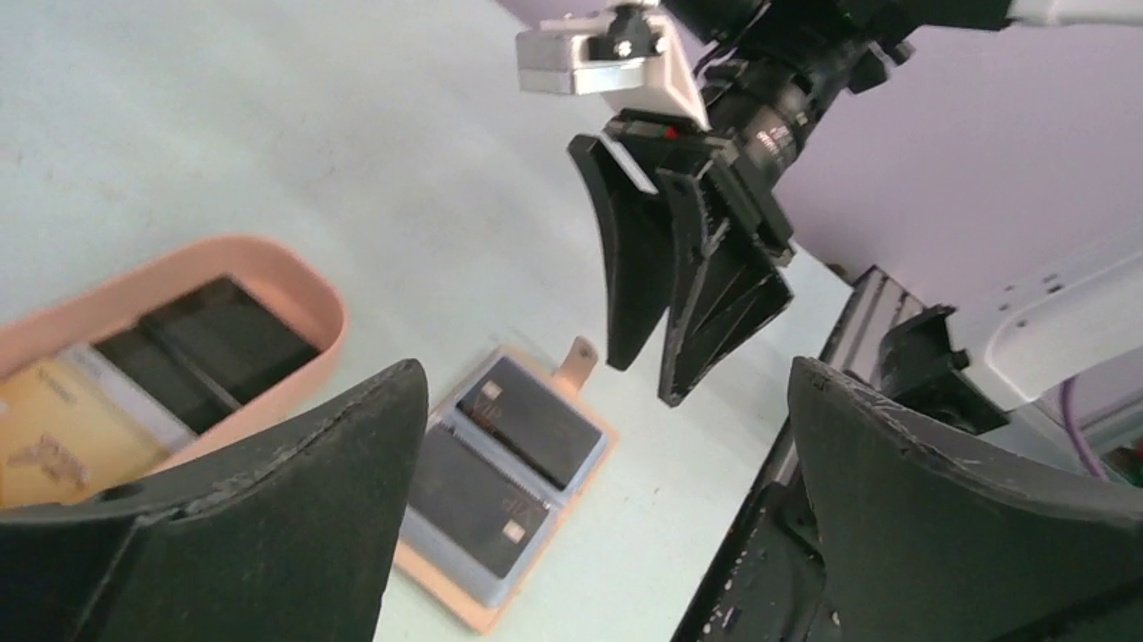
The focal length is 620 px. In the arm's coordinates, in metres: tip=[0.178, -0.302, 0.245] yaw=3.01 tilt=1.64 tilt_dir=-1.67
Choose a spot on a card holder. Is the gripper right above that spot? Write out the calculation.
Card holder: pixel (518, 444)
Going straight down, the gripper lands at: (412, 638)
Offset right in the picture ≈ 0.040 m
Offset up in the picture ≈ 0.112 m
Picture right, in the arm's axes = (cos(yaw), sin(yaw)) = (cos(3.01), sin(3.01)) = (-0.991, 0.131)
Picture up, in the arm's axes = (-sin(yaw), cos(yaw)) = (-0.131, -0.991)
Move = offset right × picture right + offset up × picture up = 0.040 × (-0.991, 0.131) + 0.112 × (-0.131, -0.991) = (-0.054, -0.106) m
Goal = tip + move = (0.178, -0.302) + (-0.054, -0.106) = (0.124, -0.408) m
Distance to move = √((-0.054)² + (-0.106)²) = 0.119 m
Lined up (within 0.02 m)? 0.119 ≥ 0.02, so no
